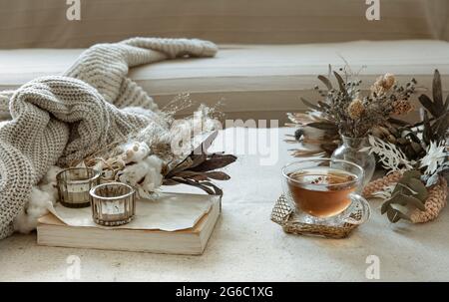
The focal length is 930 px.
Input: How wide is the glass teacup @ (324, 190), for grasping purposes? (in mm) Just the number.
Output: 91
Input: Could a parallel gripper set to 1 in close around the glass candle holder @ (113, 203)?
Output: No.
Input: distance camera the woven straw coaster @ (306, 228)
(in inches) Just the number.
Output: 49.8
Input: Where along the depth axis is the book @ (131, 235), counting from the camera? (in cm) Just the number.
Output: 122.5
